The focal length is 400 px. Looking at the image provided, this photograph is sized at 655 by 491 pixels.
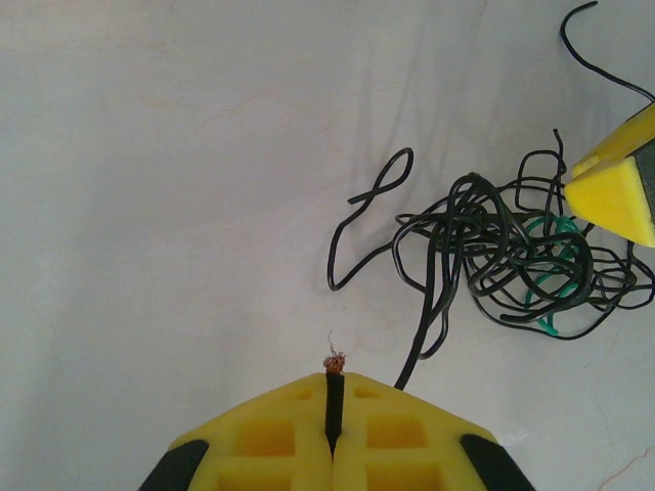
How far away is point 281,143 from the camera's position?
0.684 ft

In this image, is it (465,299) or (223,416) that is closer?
(223,416)

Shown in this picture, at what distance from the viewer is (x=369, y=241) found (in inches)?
8.10

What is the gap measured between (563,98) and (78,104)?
27.7 cm

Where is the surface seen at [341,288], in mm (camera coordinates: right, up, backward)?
(6, -22, -198)

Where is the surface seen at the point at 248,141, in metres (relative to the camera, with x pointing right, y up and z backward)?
(-0.041, 0.053, -0.205)

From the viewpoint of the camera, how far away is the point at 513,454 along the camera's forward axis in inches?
7.72

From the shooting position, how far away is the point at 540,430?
201 mm

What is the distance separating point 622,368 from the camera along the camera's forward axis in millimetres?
217

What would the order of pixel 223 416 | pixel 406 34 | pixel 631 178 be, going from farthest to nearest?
pixel 406 34, pixel 631 178, pixel 223 416

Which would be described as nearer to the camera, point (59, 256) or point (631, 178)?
point (631, 178)

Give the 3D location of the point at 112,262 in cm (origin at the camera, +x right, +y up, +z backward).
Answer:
(-9.8, -0.8, -18.1)

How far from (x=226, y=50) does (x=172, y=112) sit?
0.046 metres

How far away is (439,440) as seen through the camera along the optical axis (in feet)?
0.208

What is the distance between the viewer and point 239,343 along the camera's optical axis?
0.183 m

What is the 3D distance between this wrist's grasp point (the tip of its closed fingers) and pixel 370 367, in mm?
103

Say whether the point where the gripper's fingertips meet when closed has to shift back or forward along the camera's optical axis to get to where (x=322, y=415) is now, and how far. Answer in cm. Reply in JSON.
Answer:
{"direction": "back", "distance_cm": 2.2}

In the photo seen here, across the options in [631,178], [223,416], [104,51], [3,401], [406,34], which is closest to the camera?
[223,416]

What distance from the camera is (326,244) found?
0.201 metres

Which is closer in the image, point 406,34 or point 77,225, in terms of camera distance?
point 77,225

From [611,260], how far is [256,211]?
202 millimetres

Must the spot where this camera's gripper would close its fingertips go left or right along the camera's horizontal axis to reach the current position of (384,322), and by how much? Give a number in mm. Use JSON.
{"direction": "right", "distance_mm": 26}

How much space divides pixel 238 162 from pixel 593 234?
0.204 metres

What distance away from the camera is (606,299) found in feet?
0.731

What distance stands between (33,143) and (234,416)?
0.183 metres

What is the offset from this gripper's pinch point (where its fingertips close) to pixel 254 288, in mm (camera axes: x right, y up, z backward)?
(-36, 14, -96)
